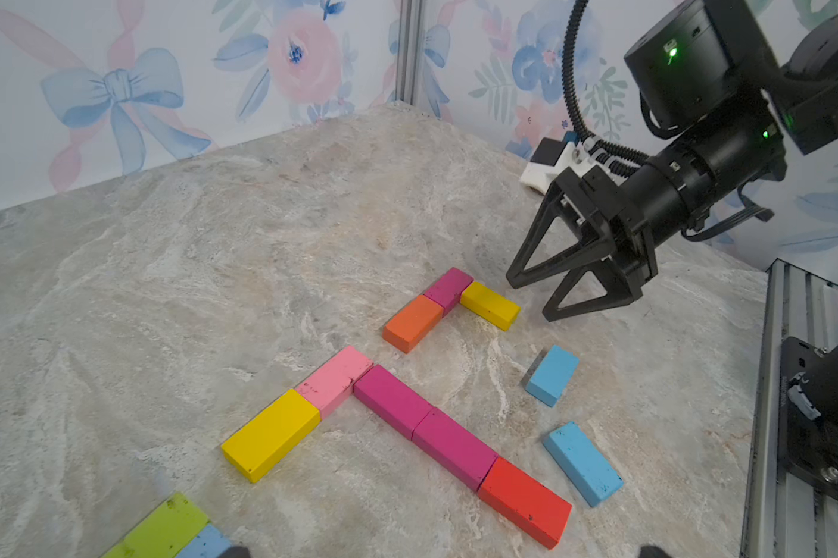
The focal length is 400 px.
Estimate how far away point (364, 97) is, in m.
0.741
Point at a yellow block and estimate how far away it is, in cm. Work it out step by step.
Position in the image: (490, 305)
Edges: (465, 290), (514, 320)
Size in pixels = √((514 - 465)² + (320 - 290)²) = 57 px
True size ≈ 5.9 cm
Depth = focal length × true size / size in pixels = 400 × 5.9 / 57 = 41.4 cm
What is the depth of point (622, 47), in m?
0.592
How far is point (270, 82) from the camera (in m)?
0.585
